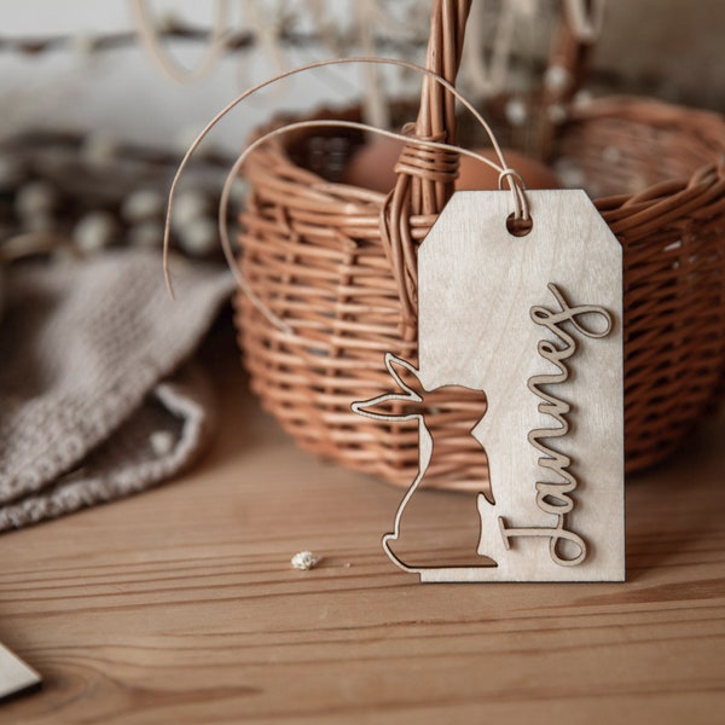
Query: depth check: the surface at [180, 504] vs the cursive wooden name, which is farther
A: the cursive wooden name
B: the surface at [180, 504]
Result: B
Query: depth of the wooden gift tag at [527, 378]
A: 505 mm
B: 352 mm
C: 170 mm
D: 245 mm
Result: B
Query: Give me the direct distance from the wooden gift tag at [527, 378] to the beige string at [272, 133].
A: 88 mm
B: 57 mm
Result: A
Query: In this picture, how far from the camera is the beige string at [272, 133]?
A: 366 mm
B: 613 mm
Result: A
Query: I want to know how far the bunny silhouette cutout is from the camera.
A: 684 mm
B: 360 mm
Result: B
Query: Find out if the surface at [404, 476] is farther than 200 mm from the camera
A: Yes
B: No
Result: A
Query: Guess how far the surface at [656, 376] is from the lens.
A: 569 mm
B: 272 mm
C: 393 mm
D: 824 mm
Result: C
